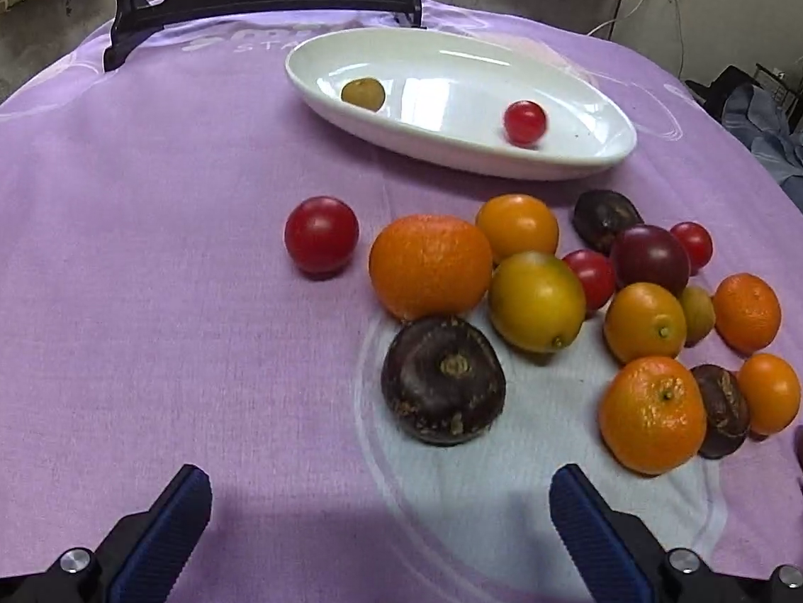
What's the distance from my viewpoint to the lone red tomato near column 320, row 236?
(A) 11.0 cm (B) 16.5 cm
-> (B)
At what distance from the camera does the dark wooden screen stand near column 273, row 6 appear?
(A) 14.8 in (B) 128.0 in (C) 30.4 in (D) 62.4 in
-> (A)
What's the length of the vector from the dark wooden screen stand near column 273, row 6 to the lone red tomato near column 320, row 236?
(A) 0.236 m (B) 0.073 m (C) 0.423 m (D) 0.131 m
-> (C)
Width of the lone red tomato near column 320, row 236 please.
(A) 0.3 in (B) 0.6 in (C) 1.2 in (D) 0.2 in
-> (C)
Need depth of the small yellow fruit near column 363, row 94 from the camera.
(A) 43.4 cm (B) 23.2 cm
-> (B)
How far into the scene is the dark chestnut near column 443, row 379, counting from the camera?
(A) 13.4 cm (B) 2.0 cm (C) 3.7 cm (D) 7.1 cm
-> (A)
